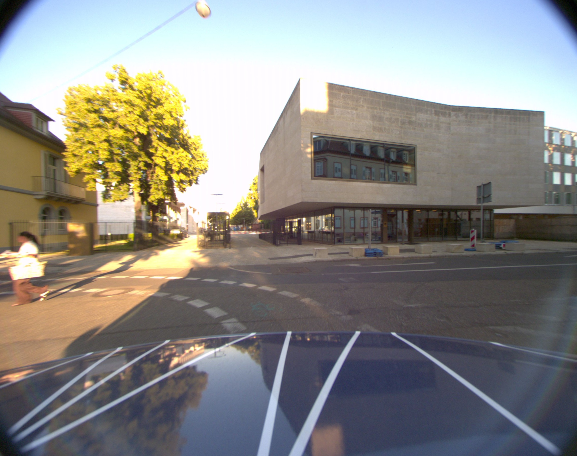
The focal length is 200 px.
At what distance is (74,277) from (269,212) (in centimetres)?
1456

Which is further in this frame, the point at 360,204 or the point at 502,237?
the point at 502,237

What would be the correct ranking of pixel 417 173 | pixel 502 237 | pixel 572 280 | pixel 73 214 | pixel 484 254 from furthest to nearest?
pixel 502 237
pixel 73 214
pixel 417 173
pixel 484 254
pixel 572 280

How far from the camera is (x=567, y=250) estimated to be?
12732 millimetres

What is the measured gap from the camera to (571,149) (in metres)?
33.6

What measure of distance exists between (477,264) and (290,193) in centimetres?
1048

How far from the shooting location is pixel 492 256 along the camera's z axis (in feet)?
36.2

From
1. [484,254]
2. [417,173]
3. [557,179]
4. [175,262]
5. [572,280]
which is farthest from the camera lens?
[557,179]

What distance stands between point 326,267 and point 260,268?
299 centimetres

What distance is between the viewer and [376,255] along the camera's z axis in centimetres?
1040

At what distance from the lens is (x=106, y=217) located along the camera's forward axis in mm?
46720

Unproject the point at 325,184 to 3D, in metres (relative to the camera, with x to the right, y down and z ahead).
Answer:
(2.22, -2.83, 12.51)

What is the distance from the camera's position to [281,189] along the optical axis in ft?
52.8

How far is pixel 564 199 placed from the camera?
33.3 meters

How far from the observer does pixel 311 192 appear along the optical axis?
12.3 meters

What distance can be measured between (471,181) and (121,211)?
62177 millimetres

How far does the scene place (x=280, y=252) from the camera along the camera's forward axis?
44.1 ft

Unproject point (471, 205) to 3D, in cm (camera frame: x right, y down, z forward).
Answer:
(1391, -188, 1550)

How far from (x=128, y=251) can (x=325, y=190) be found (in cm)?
1432

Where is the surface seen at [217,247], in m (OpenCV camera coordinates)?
(-5.30, 1.28, 14.87)

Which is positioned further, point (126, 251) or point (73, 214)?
point (73, 214)

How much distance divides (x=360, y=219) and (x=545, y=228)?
19172mm
